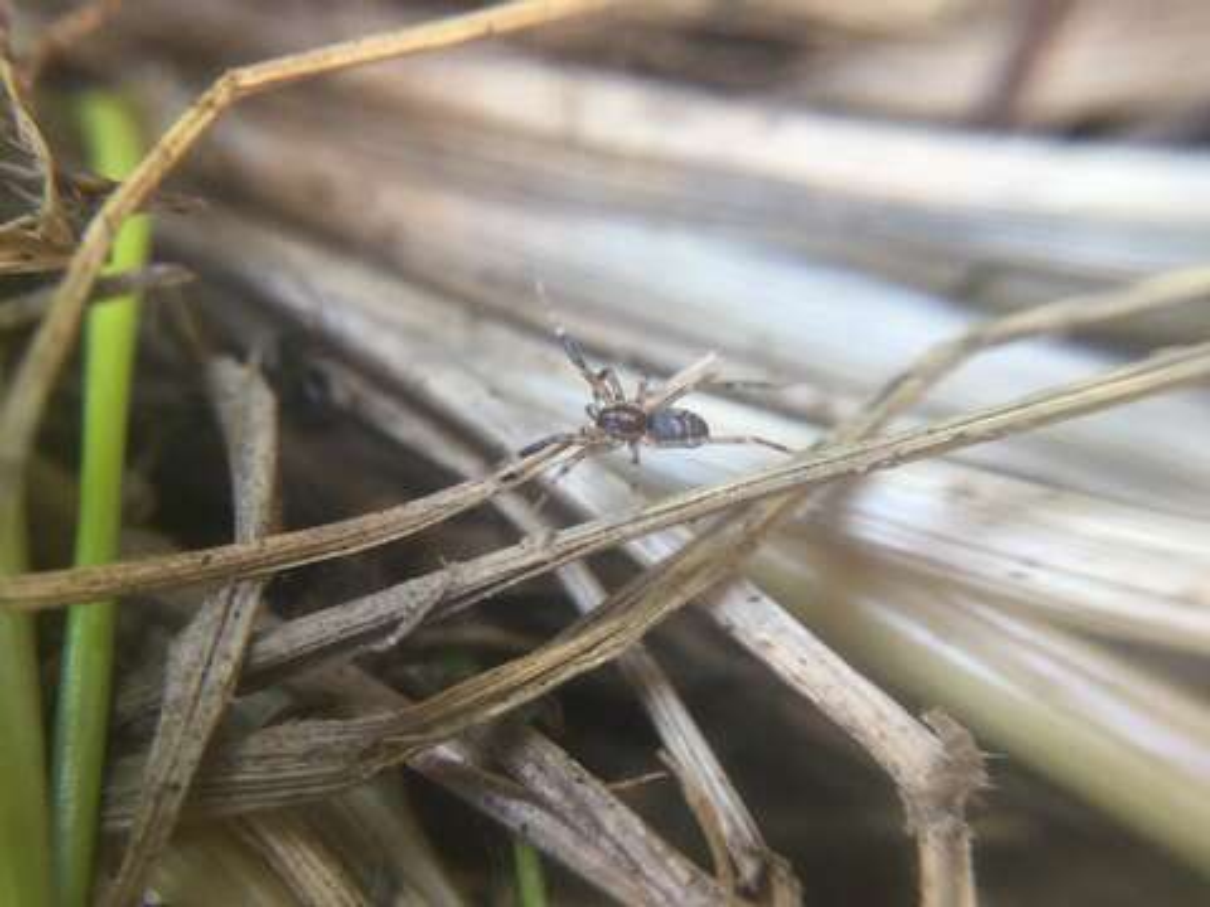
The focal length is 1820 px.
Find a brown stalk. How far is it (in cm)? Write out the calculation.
Position in the image: (588, 600)
Edges: (316, 359), (795, 888)
Apparent size = √((795 - 316)² + (888 - 359)²) = 714 px
True size ≈ 1.8 cm
Distance from the camera = focal length · true size / apparent size = 1820 · 1.8 / 714 = 4.6 cm
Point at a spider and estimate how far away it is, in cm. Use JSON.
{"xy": [639, 411], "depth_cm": 5.2}
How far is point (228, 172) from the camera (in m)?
0.065
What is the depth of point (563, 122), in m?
0.065
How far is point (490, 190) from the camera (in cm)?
6.4
